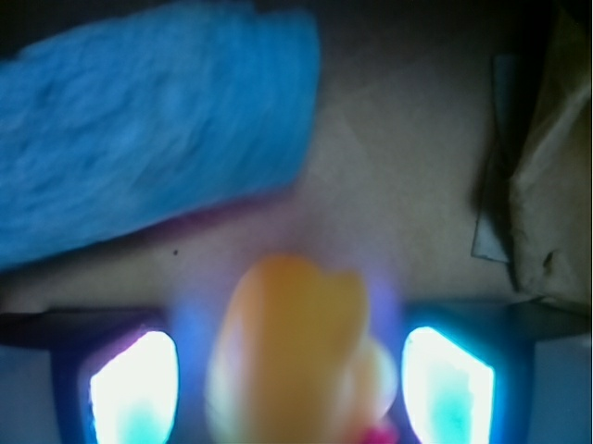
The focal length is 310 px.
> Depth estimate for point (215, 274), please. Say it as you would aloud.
Six centimetres
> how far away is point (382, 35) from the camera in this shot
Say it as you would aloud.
Six centimetres
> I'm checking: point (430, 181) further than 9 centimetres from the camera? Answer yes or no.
No
